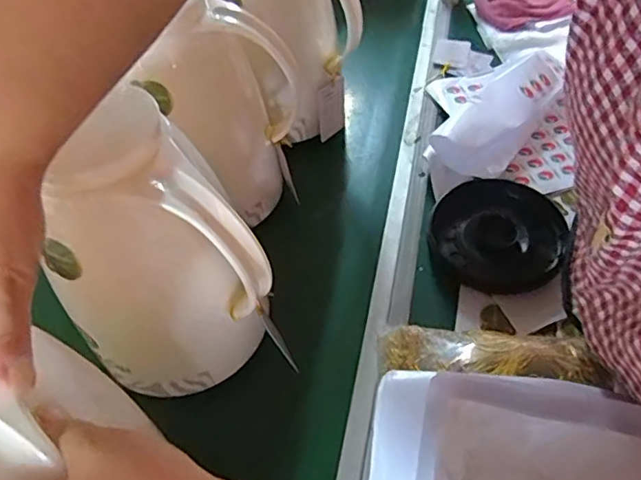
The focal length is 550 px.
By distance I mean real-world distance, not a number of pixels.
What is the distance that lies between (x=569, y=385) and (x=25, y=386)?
0.332 m

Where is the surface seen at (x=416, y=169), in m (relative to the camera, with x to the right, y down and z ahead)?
(0.116, -0.086, 0.661)

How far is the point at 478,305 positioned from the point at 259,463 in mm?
252

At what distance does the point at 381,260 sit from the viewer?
582 mm

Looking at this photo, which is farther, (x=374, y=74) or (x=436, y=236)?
(x=374, y=74)

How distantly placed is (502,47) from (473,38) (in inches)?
1.91

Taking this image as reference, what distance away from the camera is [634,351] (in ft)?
0.973

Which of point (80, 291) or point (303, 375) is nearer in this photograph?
point (80, 291)

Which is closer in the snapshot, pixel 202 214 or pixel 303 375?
pixel 202 214

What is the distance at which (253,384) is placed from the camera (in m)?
0.503

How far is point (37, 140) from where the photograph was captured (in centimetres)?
25.6

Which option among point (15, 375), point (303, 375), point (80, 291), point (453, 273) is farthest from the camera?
point (453, 273)

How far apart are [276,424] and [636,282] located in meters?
0.317

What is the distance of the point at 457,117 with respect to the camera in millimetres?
641

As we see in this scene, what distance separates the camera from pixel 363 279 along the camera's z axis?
57.4 centimetres

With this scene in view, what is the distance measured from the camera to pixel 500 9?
830 millimetres

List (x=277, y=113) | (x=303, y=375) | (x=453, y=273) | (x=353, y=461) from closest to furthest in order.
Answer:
(x=353, y=461) < (x=303, y=375) < (x=453, y=273) < (x=277, y=113)

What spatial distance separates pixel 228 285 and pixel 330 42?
13.25 inches

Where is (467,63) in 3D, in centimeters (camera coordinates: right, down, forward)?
(21.4, -25.6, 78.4)

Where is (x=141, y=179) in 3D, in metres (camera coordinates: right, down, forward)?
(-0.112, -0.038, 0.354)

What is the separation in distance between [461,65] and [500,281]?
376 mm

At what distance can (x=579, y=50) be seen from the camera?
0.310 metres

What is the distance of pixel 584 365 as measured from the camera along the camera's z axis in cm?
41.0
